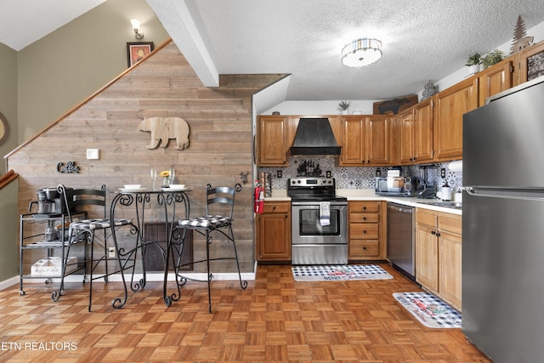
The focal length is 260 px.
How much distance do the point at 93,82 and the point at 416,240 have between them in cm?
516

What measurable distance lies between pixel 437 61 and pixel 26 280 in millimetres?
5118

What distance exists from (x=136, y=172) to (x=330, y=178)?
270cm

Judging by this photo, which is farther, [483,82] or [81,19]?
[81,19]

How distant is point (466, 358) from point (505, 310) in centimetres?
46

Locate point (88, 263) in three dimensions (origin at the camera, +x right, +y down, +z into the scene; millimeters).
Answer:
(-2065, 920, 2928)

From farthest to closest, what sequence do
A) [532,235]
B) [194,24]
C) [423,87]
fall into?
[423,87], [194,24], [532,235]

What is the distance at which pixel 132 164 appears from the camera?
2.94m

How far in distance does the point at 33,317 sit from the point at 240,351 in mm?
1831

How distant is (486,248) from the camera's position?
1574mm

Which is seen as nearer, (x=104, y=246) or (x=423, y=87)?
(x=104, y=246)

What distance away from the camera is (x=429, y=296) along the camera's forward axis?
2.51 meters

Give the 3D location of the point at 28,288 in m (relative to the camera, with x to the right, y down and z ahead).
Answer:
(-2.57, 1.13, 2.74)

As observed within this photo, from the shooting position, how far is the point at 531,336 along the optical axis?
1.26m

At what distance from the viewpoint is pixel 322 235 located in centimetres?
349

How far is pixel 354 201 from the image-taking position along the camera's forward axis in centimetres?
353

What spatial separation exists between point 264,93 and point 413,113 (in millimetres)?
1943

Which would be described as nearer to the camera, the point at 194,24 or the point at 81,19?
the point at 194,24

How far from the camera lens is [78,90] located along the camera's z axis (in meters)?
4.17

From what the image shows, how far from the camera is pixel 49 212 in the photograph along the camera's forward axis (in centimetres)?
264

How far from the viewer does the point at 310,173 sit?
412 cm

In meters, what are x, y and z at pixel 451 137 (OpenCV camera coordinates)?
(1.83, -0.45, 2.64)

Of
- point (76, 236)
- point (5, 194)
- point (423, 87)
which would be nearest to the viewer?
point (76, 236)
